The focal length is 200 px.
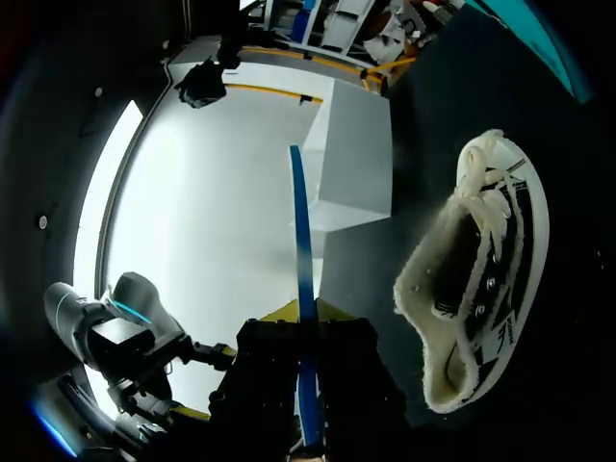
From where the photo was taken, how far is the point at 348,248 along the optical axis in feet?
1.694

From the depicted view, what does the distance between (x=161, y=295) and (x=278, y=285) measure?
103.4 cm

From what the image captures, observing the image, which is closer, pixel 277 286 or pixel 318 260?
pixel 318 260

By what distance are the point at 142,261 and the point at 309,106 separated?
2081 mm

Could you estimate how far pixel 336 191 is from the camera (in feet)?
1.084

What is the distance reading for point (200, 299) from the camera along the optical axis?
1380mm

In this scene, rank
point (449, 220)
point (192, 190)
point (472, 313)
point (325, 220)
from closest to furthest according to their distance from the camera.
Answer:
point (472, 313)
point (449, 220)
point (325, 220)
point (192, 190)

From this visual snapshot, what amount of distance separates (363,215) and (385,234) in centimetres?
5.6

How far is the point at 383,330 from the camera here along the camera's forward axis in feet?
0.982

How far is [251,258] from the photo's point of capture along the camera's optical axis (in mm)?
1486

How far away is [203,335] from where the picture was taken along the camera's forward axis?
1.343 m

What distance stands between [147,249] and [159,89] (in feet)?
5.585

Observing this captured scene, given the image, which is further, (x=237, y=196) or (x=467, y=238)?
(x=237, y=196)

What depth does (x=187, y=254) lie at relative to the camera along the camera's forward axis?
140.0 cm

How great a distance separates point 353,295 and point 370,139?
337 mm

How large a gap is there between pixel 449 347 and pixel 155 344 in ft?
1.014

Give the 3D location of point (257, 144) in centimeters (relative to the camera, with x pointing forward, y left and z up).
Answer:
(157.9, 43.3, 70.4)

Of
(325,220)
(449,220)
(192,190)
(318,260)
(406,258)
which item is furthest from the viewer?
(192,190)

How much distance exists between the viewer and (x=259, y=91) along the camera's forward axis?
5.300 feet

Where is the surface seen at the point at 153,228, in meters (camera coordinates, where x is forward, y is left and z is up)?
(1.363, 1.315, 0.000)

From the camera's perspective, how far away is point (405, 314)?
0.484 ft

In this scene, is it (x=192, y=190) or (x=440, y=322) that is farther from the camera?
(x=192, y=190)

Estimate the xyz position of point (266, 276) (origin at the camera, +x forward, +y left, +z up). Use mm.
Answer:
(1486, 322, -362)
